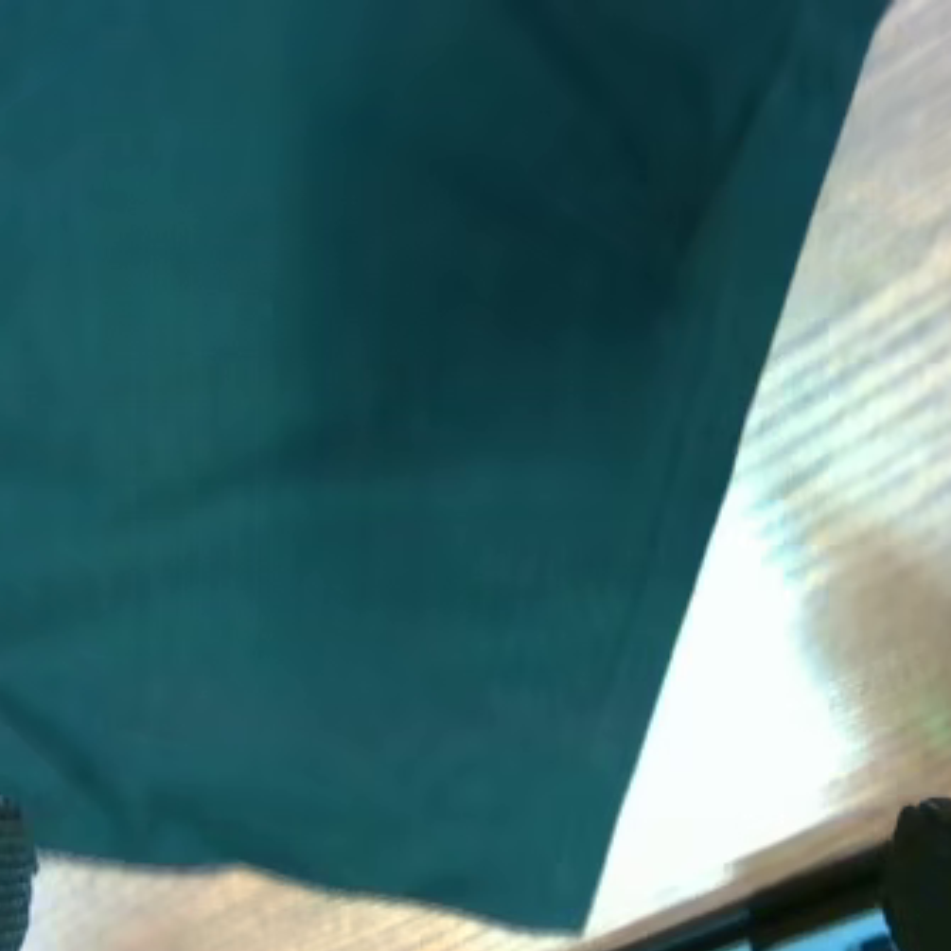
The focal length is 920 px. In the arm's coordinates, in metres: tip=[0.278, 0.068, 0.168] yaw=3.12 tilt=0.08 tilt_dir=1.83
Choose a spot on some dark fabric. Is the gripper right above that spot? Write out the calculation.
Dark fabric: pixel (166, 339)
Going straight down, the gripper lands at: (447, 321)
Offset right in the picture ≈ -0.077 m
Offset up in the picture ≈ -0.005 m
Picture right, in the arm's axes = (cos(yaw), sin(yaw)) = (cos(3.12), sin(3.12)) = (-1.000, 0.022)
Picture up, in the arm's axes = (-sin(yaw), cos(yaw)) = (-0.022, -1.000)
Move = offset right · picture right + offset up · picture up = -0.077 · (-1.000, 0.022) + (-0.005) · (-0.022, -1.000) = (0.077, 0.003) m
New position = tip + move = (0.278, 0.068) + (0.077, 0.003) = (0.355, 0.071) m
Length of the move = √(0.077² + 0.003²) = 0.077 m
Lined up (within 0.02 m)? 0.077 ≥ 0.02, so no
